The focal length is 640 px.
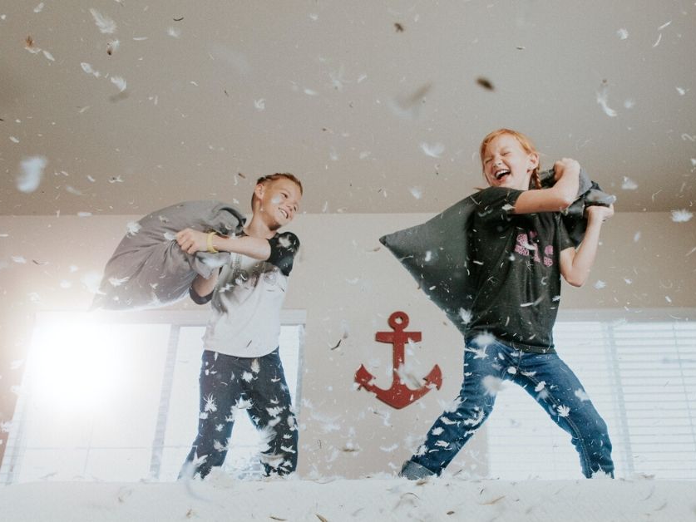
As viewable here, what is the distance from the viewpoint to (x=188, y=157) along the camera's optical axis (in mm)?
2186

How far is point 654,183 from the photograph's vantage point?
224 centimetres

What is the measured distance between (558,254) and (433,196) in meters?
0.96

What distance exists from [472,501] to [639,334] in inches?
65.8

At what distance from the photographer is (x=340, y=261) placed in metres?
2.17

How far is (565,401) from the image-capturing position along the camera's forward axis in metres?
1.20

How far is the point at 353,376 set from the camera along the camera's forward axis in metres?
2.08

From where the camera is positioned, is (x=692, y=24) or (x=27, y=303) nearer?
(x=692, y=24)

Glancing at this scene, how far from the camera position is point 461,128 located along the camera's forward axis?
208 cm

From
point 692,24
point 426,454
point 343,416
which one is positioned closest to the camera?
point 426,454

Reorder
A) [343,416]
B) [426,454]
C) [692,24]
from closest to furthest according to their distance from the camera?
[426,454]
[692,24]
[343,416]

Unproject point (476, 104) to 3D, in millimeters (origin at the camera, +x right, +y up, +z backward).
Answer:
(407, 494, -1985)

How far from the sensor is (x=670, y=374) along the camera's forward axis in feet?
6.96

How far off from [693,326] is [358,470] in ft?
4.26

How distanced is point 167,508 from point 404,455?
128cm

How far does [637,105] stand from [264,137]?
3.95 ft

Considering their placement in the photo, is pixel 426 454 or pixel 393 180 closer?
pixel 426 454

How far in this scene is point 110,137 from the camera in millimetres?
2159

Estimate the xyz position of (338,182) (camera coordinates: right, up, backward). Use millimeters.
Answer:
(-32, 272, -2225)

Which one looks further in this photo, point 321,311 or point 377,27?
point 321,311

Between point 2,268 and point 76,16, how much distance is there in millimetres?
1001

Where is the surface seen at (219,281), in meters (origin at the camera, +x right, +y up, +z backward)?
(-0.32, -0.05, -1.66)

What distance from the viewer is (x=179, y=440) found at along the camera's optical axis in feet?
6.57
